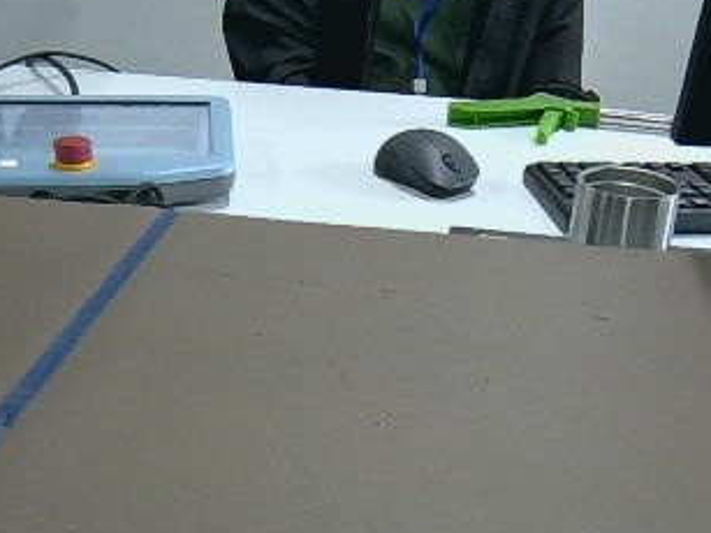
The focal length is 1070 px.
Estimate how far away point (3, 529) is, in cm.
33.3
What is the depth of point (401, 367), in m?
0.439
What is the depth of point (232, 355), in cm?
44.1
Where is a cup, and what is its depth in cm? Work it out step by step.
Location: (624, 207)
Edges: (572, 202), (676, 210)
Apparent size = √((676 − 572)² + (210 − 202)²) = 104 px
Physical size ≈ 5.7 cm
Distance = focal length × physical size / apparent size = 1070 × 5.7 / 104 = 58.6 cm
